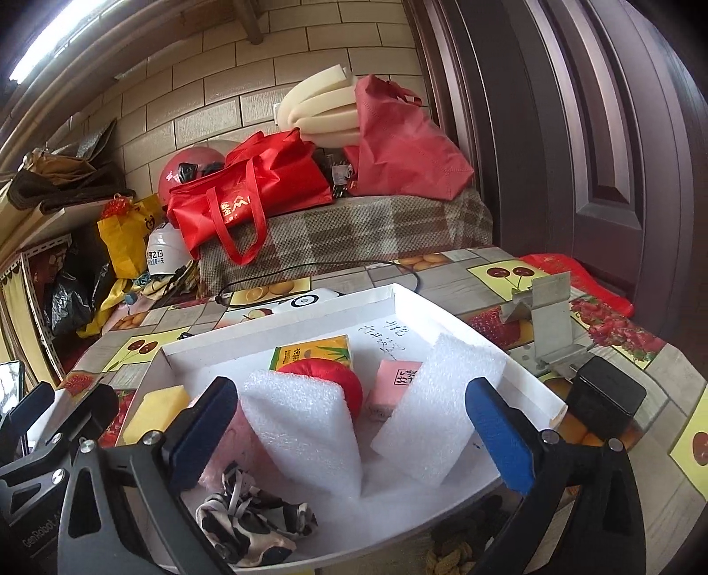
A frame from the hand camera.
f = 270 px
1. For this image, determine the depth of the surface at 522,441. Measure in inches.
2.4 inches
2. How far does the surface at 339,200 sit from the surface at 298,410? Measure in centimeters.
60.0 centimeters
